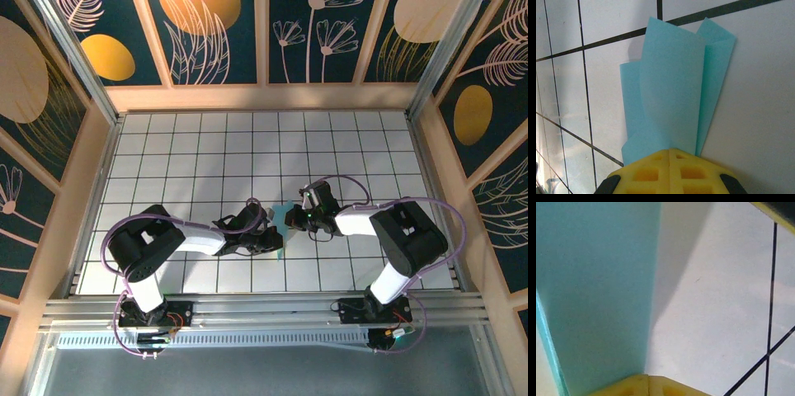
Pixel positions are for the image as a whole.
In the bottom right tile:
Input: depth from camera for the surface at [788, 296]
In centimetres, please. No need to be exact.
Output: 19
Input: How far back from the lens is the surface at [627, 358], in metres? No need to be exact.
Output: 0.09
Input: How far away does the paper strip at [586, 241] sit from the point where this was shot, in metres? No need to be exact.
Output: 0.08
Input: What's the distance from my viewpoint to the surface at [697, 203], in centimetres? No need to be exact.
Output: 11
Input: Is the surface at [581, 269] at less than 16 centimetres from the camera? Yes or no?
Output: Yes
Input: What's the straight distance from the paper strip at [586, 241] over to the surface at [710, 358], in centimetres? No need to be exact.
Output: 8
